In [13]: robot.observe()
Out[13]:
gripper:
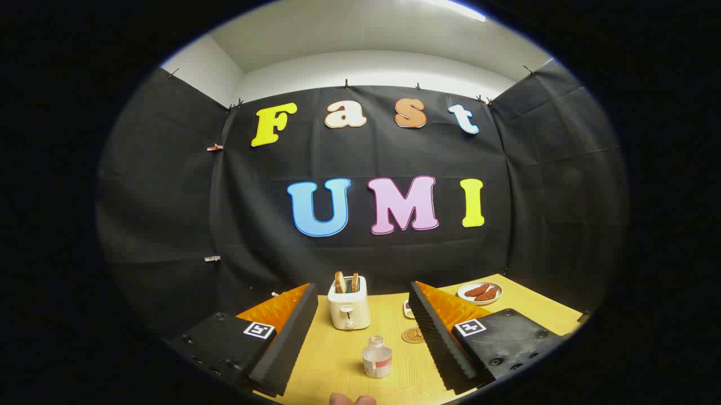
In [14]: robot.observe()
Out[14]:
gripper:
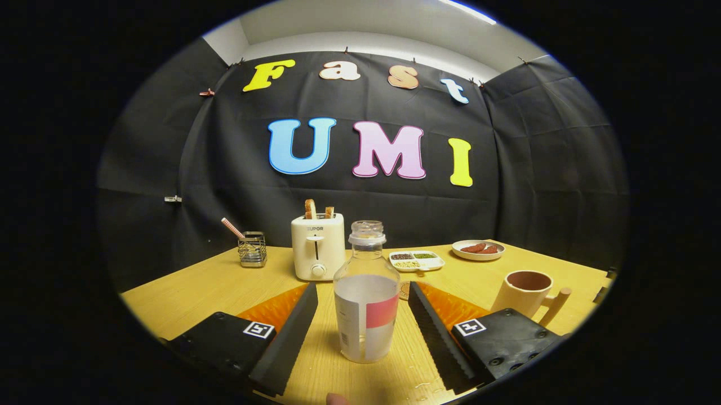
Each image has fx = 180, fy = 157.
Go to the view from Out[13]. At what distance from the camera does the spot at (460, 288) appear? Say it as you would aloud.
Six hundred seventy-eight millimetres
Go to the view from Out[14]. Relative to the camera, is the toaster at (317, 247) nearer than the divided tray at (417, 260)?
Yep
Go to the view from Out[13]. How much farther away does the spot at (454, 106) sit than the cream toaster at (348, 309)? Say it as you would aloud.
Five hundred twenty-nine millimetres
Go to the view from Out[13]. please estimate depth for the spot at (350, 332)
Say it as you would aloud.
Four hundred forty millimetres
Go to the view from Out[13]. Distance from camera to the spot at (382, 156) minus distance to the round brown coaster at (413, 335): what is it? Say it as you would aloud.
Four hundred eighty-eight millimetres
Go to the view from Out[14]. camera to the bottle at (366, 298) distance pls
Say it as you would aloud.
One hundred thirty-two millimetres
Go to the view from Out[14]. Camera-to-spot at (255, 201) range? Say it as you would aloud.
Six hundred forty-nine millimetres
